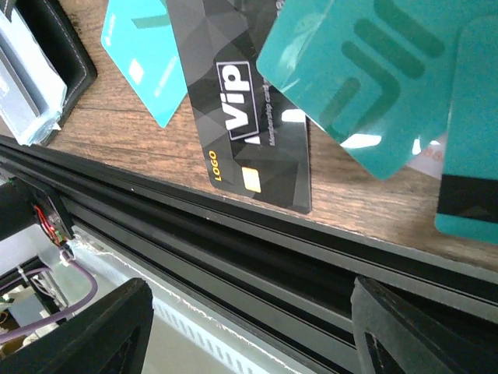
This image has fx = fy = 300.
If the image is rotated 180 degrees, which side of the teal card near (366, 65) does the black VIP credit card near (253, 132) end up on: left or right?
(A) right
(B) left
A
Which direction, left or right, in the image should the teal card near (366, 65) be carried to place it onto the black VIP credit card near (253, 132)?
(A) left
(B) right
A
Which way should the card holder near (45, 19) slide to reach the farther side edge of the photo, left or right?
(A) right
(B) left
A
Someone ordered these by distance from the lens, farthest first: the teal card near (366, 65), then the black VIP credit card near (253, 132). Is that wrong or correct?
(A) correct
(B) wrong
B
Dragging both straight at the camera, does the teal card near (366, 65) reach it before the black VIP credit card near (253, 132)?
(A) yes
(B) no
A
